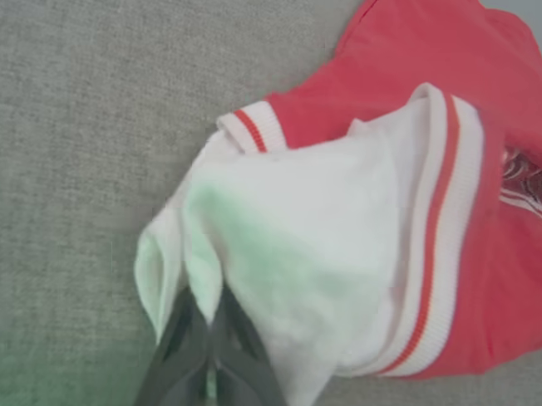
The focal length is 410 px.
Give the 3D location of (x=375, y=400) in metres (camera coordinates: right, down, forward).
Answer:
(0.031, 0.058, 0.118)

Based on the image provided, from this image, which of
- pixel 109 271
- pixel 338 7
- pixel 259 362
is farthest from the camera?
pixel 338 7

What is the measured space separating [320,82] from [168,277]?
0.312 ft

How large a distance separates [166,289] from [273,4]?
4.89 inches

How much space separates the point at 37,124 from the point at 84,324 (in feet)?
0.168

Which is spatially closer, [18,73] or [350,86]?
[18,73]

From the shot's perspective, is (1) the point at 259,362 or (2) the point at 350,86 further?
(2) the point at 350,86

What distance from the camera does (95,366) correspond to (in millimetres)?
83

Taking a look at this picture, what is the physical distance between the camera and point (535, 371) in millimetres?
158

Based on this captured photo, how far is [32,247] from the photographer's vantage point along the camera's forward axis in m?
0.085

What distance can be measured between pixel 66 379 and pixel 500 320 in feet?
0.456

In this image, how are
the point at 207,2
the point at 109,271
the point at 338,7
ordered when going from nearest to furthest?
the point at 109,271 < the point at 207,2 < the point at 338,7

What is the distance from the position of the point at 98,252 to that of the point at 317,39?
4.87 inches

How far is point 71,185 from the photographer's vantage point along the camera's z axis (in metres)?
0.095

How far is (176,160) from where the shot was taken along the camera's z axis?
11.3cm

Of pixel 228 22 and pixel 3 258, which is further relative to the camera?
pixel 228 22

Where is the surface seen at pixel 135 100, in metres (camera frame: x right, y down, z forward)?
(-0.039, -0.030, 0.114)

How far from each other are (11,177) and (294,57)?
0.108m

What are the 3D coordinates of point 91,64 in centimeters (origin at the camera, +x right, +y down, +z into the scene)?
(-5.1, -4.0, 11.1)

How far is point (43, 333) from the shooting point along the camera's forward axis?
0.080 m

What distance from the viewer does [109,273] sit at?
0.301ft

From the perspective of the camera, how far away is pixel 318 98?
5.64 inches

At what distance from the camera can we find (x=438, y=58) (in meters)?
0.205
